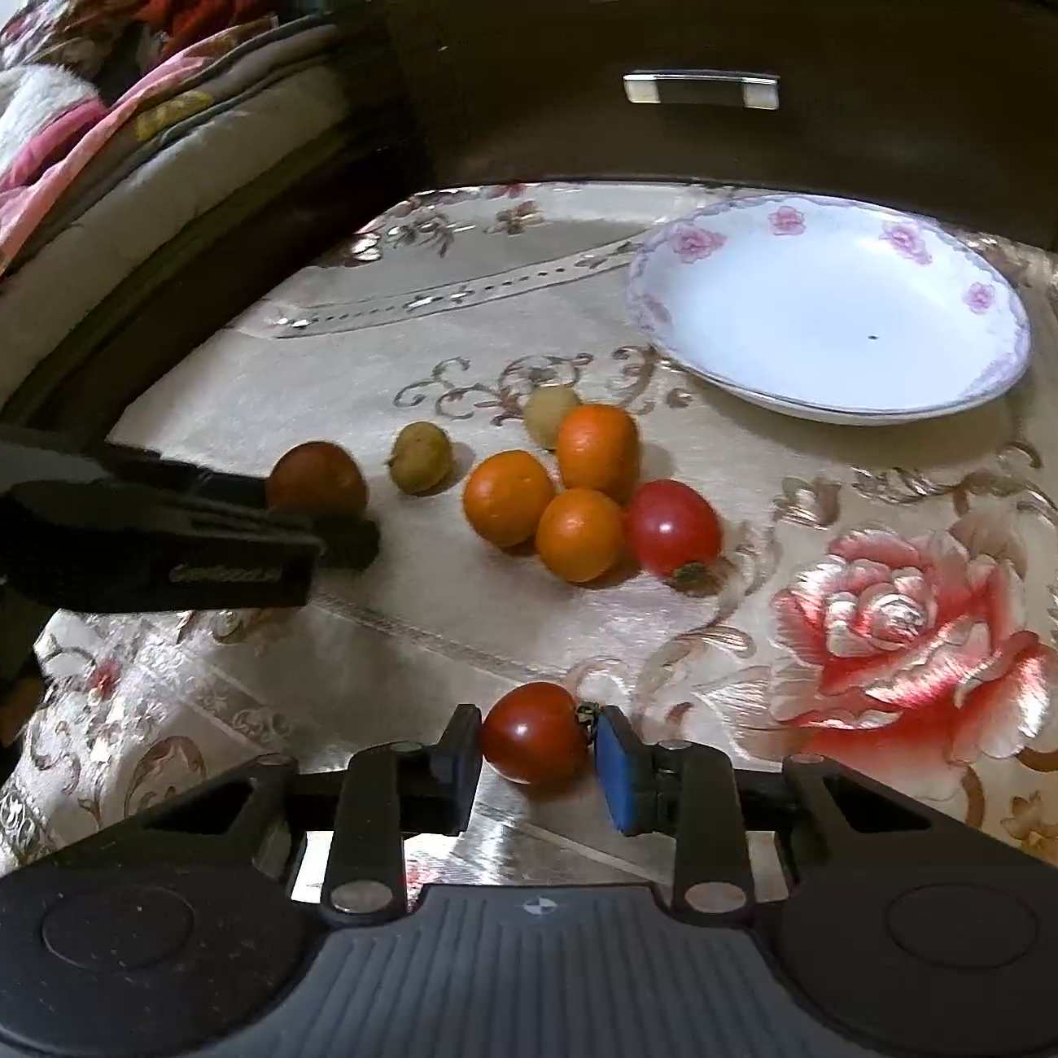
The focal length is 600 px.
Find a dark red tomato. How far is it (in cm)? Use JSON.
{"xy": [533, 740], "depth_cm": 13.0}
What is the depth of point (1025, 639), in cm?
14.5
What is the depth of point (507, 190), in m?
0.368
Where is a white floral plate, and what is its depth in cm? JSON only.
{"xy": [814, 306], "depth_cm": 24.0}
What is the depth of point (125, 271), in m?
0.274
